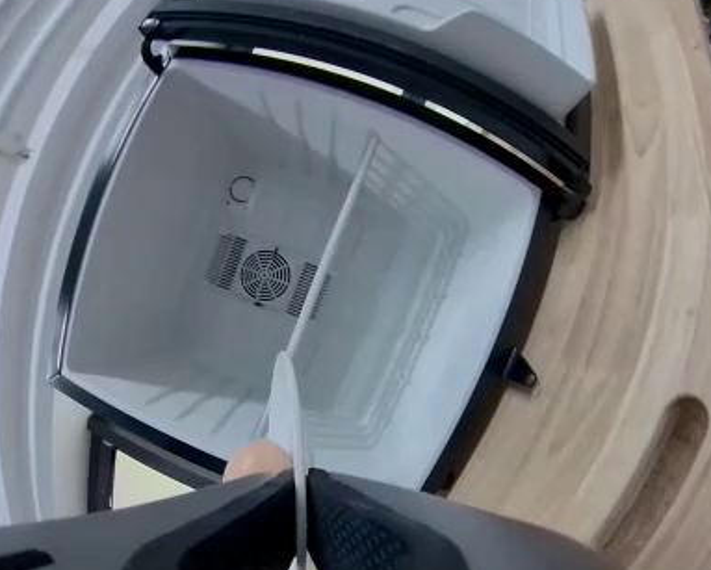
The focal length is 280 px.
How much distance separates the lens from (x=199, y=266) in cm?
42.2

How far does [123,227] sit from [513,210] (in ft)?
1.386

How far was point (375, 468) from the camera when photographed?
31.4 cm

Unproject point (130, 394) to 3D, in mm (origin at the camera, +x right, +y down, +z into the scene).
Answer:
(-243, 113, 230)

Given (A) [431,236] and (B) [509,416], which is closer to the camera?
(B) [509,416]

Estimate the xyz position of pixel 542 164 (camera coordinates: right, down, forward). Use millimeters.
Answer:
(182, -120, 249)

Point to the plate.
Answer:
(284, 411)

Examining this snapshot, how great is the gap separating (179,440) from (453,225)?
17.49 inches

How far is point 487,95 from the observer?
0.218m

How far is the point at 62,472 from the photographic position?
2.135ft

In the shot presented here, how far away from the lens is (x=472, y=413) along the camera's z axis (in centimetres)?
25.2

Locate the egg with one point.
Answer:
(251, 463)

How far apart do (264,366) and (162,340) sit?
0.180 metres

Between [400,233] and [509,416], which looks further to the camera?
[400,233]

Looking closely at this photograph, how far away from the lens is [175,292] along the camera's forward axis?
0.404 m

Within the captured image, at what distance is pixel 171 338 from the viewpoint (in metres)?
0.403

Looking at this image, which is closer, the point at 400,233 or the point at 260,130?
the point at 260,130

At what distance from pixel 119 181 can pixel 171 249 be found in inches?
5.94

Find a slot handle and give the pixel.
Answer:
(665,466)

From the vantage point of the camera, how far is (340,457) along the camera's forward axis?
0.310 m
